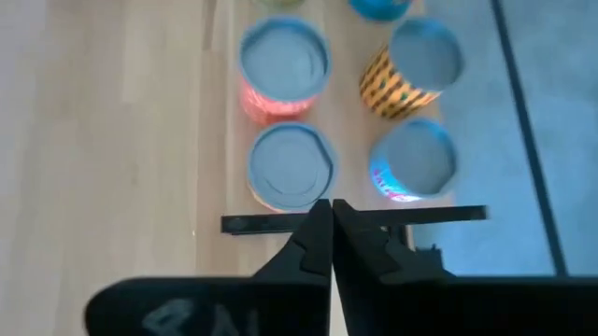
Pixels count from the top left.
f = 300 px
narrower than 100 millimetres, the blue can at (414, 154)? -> yes
